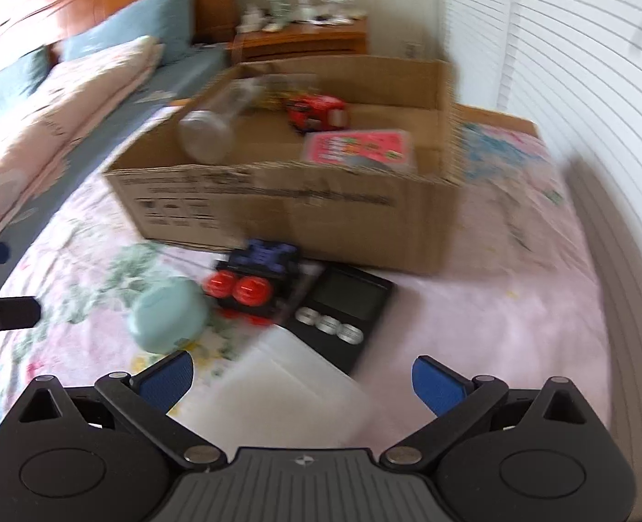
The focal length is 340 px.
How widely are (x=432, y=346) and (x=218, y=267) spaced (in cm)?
14.1

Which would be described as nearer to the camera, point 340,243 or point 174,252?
point 340,243

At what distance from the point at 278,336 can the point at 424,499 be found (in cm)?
16.9

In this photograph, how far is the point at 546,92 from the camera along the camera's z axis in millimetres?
443

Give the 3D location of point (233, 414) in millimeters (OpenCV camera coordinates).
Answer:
(-49, 87, 175)

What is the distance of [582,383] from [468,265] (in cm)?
11.5

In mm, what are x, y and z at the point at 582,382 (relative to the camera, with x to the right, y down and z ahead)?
(164, 72, 156)

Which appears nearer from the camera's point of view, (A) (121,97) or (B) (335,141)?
(B) (335,141)

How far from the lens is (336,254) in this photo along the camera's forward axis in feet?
0.729

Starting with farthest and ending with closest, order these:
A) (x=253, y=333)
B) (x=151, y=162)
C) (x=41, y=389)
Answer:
1. (x=151, y=162)
2. (x=253, y=333)
3. (x=41, y=389)

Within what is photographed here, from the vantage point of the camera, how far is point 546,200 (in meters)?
0.261

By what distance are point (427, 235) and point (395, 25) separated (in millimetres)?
1455

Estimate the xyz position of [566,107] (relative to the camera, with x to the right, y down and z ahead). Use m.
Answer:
(0.385, -0.244, 0.392)

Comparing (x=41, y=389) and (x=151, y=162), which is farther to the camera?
(x=151, y=162)

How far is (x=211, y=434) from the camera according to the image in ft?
0.550

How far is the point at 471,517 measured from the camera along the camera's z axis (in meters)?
0.037

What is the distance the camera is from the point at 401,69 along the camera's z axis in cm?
33.3

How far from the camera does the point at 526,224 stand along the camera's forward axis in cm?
24.3

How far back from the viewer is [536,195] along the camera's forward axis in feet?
0.872

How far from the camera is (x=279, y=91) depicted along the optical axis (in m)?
0.359

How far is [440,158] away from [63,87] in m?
1.143

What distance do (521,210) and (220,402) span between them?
27.1 cm

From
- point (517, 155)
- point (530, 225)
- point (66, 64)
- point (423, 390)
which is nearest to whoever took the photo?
point (423, 390)
